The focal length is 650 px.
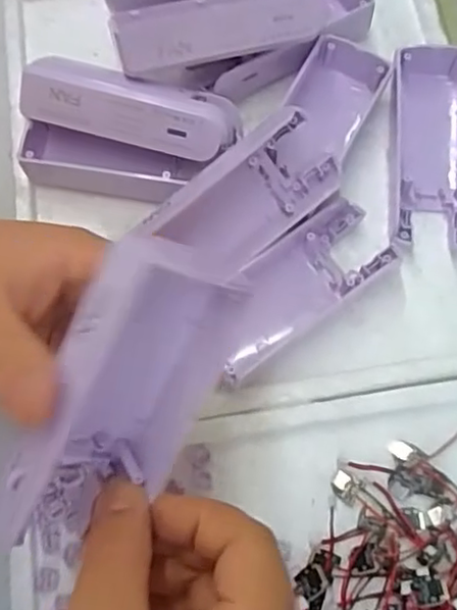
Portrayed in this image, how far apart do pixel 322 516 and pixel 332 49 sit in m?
0.25

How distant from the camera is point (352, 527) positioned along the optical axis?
301 mm

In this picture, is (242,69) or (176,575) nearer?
(176,575)

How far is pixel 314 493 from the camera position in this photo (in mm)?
308

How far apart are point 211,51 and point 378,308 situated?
15.6 centimetres

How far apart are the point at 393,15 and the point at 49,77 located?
20.9 centimetres

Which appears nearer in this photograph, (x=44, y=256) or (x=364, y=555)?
(x=44, y=256)

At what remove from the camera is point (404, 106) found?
36.5 centimetres

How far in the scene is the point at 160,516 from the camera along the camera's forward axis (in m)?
0.22

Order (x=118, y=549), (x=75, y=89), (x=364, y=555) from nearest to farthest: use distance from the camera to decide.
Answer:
(x=118, y=549) < (x=364, y=555) < (x=75, y=89)

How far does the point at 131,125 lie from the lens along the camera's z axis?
1.067 ft

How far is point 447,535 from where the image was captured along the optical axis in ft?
0.98

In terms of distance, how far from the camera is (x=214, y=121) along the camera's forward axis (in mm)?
317

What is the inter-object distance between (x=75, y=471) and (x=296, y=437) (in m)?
0.10

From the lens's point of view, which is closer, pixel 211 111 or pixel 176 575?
pixel 176 575

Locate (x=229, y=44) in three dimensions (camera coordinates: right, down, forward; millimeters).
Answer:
(0, -130, 322)

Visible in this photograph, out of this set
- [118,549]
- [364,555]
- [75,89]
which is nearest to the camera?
[118,549]

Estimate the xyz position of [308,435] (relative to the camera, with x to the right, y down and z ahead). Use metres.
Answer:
(0.038, 0.062, 0.314)

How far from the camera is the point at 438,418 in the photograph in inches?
12.35

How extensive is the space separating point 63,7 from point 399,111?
21.4 centimetres

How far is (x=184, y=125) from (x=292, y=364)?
12.9cm

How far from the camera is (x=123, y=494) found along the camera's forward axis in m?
0.22

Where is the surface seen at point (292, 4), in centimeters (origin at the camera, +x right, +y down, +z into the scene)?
(3.2, -15.0, 31.9)
